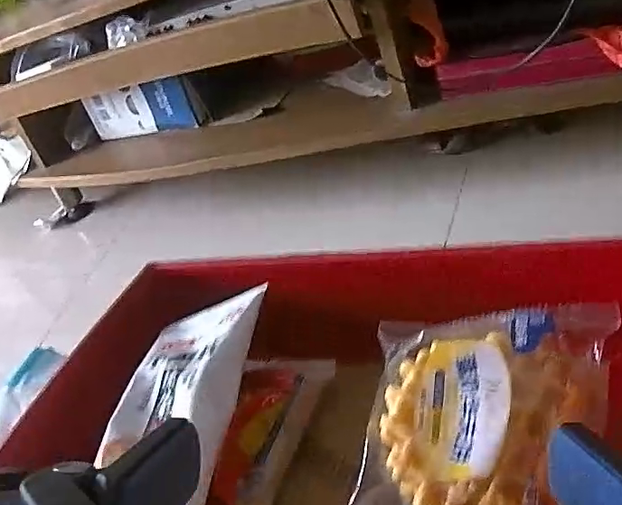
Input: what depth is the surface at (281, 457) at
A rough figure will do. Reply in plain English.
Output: Its depth is about 0.31m.
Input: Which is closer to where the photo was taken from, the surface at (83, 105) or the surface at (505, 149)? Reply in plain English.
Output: The surface at (505, 149) is in front.
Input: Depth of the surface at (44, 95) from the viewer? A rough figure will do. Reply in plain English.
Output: Estimated at 1.00m.
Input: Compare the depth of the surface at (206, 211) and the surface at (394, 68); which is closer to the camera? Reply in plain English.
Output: That would be the surface at (394, 68).
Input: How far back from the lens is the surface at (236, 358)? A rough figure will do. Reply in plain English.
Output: It's roughly 0.31m from the lens.
